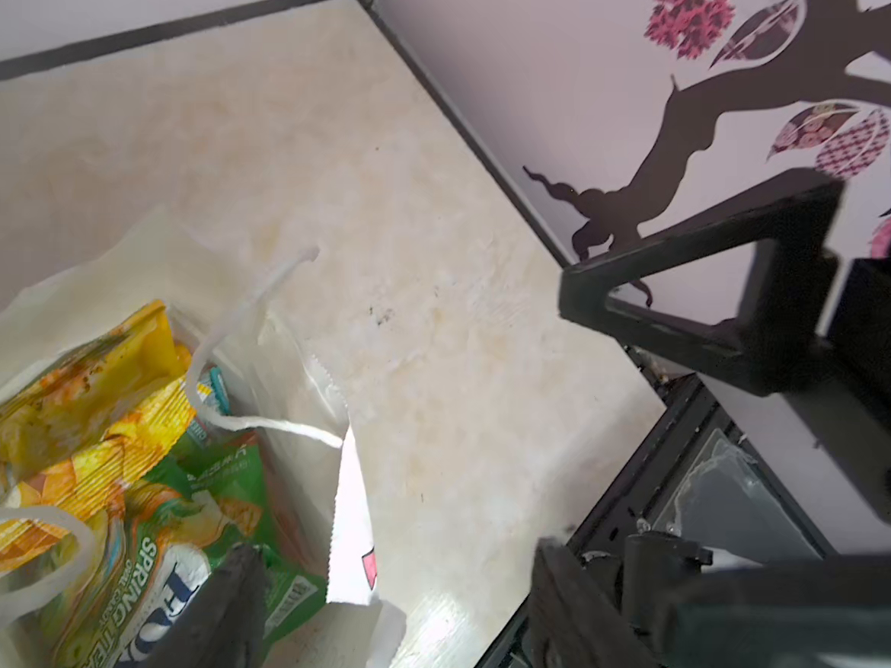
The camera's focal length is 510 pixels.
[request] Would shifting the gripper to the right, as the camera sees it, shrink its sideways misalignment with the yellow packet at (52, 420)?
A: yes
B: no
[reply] B
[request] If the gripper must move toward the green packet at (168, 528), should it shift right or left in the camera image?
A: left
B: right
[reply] A
